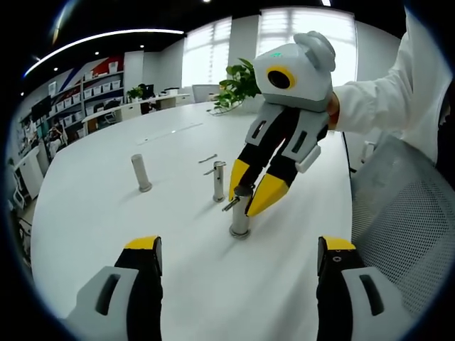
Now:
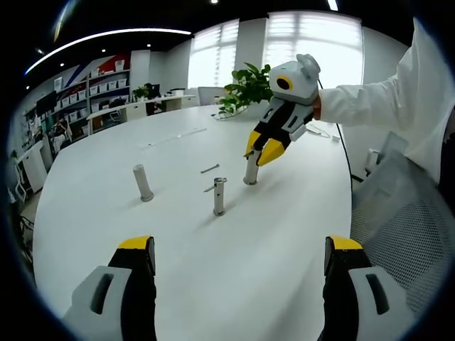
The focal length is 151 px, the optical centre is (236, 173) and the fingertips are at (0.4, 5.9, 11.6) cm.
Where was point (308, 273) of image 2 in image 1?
[307, 269]
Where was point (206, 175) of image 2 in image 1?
[204, 164]
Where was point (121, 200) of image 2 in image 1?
[120, 193]
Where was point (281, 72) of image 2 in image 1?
[275, 61]
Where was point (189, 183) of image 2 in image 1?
[187, 173]
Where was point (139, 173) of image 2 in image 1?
[138, 163]
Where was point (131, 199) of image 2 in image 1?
[129, 191]
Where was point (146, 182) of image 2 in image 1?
[144, 173]
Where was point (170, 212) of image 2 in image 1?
[169, 201]
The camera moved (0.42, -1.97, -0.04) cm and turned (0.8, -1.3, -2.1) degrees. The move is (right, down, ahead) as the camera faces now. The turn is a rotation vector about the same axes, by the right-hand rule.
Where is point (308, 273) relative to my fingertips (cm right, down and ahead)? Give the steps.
In image 1: (307, 269)
Lens distortion: too large to triangulate
Depth by eye: about 14.8 cm
Right of the camera: about 9.4 cm
Down from the camera: about 13.1 cm
Offset = (right, down, depth) - fingertips = (9.4, 13.1, 14.8) - (0.4, 5.9, 11.6) = (9.0, 7.2, 3.2) cm
Between the fingers? no
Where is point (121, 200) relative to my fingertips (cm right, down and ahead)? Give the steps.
In image 1: (120, 193)
Lens distortion: too large to triangulate
Depth by eye: about 22.2 cm
Right of the camera: about -21.9 cm
Down from the camera: about 5.2 cm
Offset = (right, down, depth) - fingertips = (-21.9, 5.2, 22.2) - (0.4, 5.9, 11.6) = (-22.3, -0.7, 10.6) cm
Between the fingers? no
